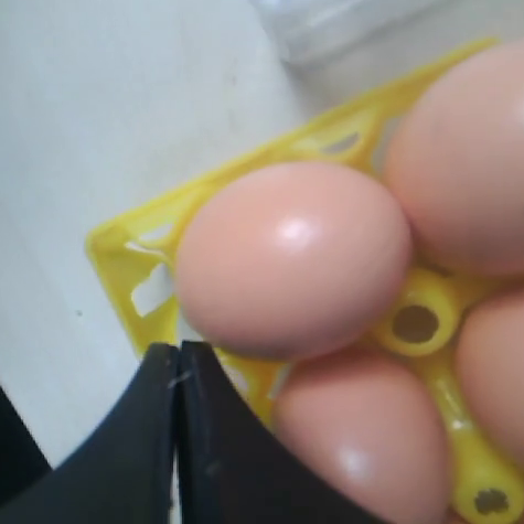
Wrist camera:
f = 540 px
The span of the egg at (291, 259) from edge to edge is 4.9 cm.
